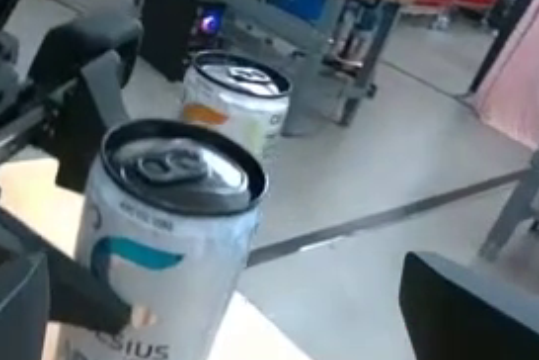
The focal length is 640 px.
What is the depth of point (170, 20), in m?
3.576
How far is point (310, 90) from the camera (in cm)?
358.9
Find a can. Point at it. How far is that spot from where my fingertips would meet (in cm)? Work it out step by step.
Where the fingertips would meet: at (241, 283), depth ≈ 10.9 cm
Can: at (237, 90), depth ≈ 31.9 cm
Forward = object depth - fingertip depth = 31.9 - 10.9 = 21.0 cm
Right of the fingertips ≈ 1.9 cm
Down from the fingertips ≈ -6.0 cm
Total distance = √(forward² + right² + down²) = √(21.0² + 1.9² + (-6.0)²) = 21.9 cm
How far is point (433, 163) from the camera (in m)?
3.576
